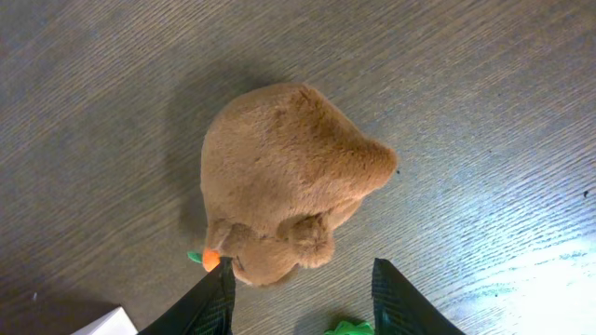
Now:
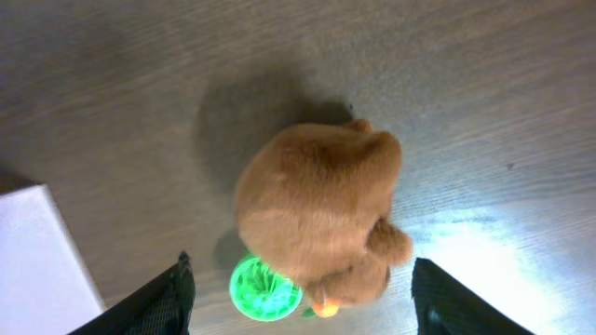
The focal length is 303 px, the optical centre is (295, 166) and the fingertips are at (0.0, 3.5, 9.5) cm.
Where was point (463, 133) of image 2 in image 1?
[522, 172]
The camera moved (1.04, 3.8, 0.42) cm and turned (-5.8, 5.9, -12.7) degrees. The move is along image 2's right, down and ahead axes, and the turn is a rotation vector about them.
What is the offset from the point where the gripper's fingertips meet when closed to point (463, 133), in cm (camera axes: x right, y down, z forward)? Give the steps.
Same point in image 1: (522, 172)
Lens distortion: small
Corrected for the turn = (522, 172) rotated by (5.8, -5.9, 12.7) degrees = (473, 185)
Parallax in y = 185 - 133 = 52 px
Pixels from centre = 185 - 166 = 19 px
Depth = (focal length * move down - pixels from centre * move ahead) / parallax = (303 * 3.8 - 19 * 0.42) / 52 = (1151.4 - 7.98) / 52 = 1143.42 / 52 = 22.0 cm
Right of the camera = (x - centre x) * depth / focal length = (463 - 295) * 22.0 / 303 = 12.2 cm
Down from the camera = (y - centre y) * depth / focal length = (133 - 166) * 22.0 / 303 = -2.4 cm
From the fingertips = (right, down, depth) - fingertips = (12.2, -2.4, 22.0) - (0.0, 3.5, 9.5) = (12.2, -5.9, 12.5) cm
Would closing now pinch that exact spot? no
